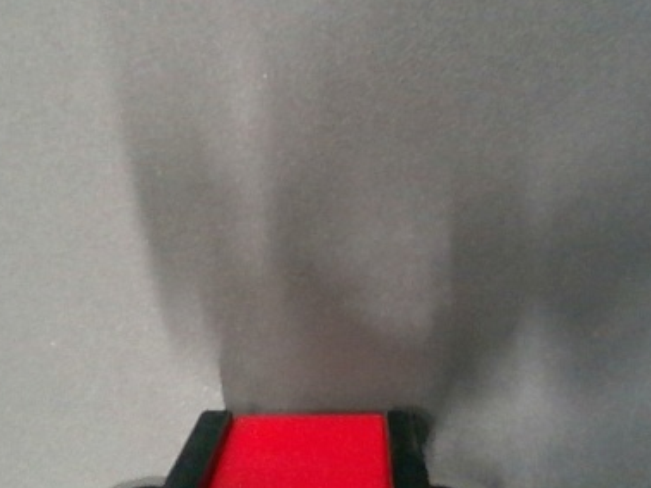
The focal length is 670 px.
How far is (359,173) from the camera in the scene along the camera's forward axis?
0.468 feet

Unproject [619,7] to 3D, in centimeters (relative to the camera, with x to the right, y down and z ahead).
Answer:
(5.7, -4.6, 12.7)

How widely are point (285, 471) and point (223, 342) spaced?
0.04 meters

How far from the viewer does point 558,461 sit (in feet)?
0.51

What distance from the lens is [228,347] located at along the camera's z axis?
0.16 m

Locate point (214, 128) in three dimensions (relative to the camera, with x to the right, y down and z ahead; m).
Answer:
(-0.024, -0.025, 0.144)

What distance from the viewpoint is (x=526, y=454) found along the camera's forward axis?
15.7cm

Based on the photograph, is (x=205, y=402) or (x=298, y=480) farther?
(x=205, y=402)

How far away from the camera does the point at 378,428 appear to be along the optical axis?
14.5cm

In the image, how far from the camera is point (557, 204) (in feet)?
0.46

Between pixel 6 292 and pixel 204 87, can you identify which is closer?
pixel 204 87

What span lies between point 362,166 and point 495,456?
7.6 cm

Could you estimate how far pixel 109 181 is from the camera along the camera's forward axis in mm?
150

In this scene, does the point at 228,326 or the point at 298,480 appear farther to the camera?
the point at 228,326

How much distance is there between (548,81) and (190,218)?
8.2cm

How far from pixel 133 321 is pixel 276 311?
0.114 ft

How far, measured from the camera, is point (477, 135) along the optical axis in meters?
0.14

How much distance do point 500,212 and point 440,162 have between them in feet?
0.06

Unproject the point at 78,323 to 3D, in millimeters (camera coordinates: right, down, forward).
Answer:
(-59, 19, 161)

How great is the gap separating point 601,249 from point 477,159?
0.03 metres

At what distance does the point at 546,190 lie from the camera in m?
0.14
